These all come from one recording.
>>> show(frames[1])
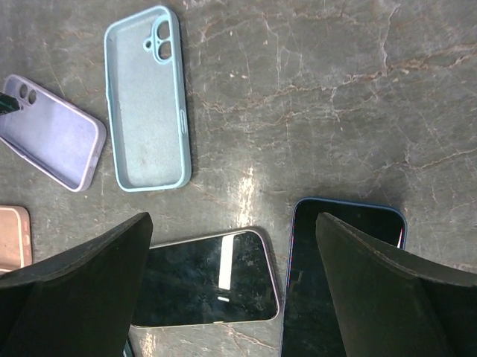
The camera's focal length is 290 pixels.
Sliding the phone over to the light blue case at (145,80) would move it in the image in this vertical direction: up.
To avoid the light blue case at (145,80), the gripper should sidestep right.
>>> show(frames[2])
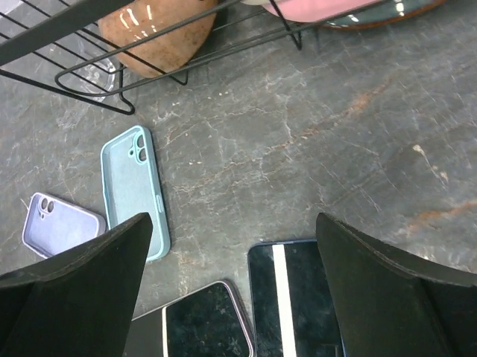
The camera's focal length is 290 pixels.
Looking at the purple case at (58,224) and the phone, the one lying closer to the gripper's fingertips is the phone.
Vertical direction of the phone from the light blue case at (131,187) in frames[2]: down
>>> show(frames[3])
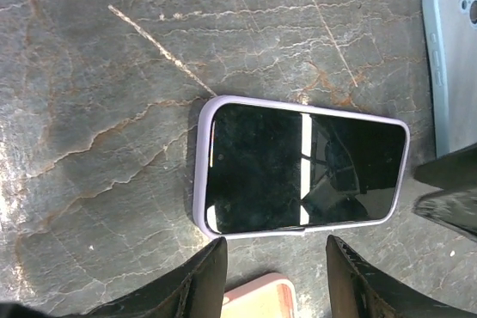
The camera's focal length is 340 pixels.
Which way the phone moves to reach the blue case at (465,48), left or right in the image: right.
